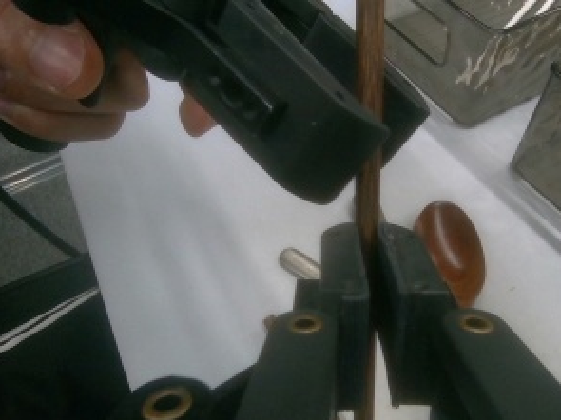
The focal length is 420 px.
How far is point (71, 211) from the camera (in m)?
1.089
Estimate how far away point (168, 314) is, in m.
0.228
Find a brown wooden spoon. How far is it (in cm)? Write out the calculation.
Pixel: (447, 232)
Endpoints: (430, 204), (480, 291)
Apparent size = sqrt((480 - 430)^2 + (291 - 204)^2) = 100 px
Actual size: about 5.7 cm
Distance = focal length * actual size / apparent size = 420 * 5.7 / 100 = 23.9 cm
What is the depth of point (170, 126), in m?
0.312
